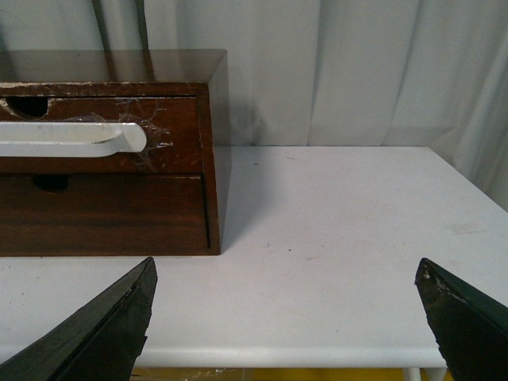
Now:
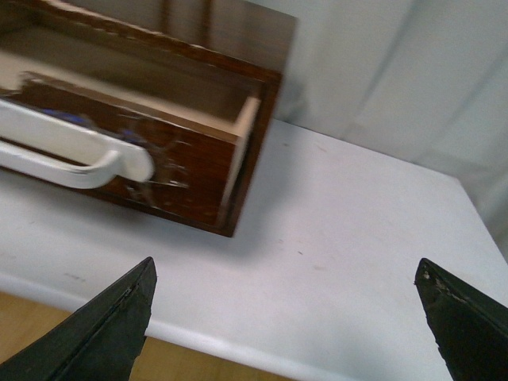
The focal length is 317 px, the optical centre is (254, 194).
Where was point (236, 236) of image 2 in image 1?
[222, 253]
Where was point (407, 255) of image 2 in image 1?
[396, 223]
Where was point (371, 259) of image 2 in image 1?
[361, 237]
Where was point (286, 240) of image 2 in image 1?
[273, 242]
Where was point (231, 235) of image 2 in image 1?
[218, 253]
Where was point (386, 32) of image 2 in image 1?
[308, 38]
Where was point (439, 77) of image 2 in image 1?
[370, 61]
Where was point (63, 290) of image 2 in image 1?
hidden
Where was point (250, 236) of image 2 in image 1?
[237, 249]
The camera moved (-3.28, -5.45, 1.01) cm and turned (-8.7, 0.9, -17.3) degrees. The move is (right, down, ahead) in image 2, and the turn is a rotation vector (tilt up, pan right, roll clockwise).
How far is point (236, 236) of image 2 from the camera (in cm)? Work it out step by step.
Match in image 1: (222, 253)
Lens distortion: small
With the camera's turn undone = (222, 253) rotated by (8.7, -0.9, 17.3) degrees = (209, 192)
Disparity in y = 192 - 236 = -44 px
Pixels from centre = 192 - 194 = -2 px
Depth = (focal length * move down - pixels from centre * move ahead) / disparity = (317 * (-5.45) - (-2) * 1.01) / (-44) = (-1727.65 - (-2.02)) / (-44) = -1725.63 / (-44) = 39.2 cm
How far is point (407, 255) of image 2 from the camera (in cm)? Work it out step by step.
Match in image 1: (396, 223)
Lens distortion: small
With the camera's turn undone = (396, 223) rotated by (8.7, -0.9, 17.3) degrees = (381, 215)
Disparity in y = 215 - 255 = -40 px
Pixels from centre = 215 - 194 = 21 px
Depth = (focal length * move down - pixels from centre * move ahead) / disparity = (317 * (-5.45) - 21 * 1.01) / (-40) = (-1727.65 - 21.21) / (-40) = -1748.86 / (-40) = 43.7 cm
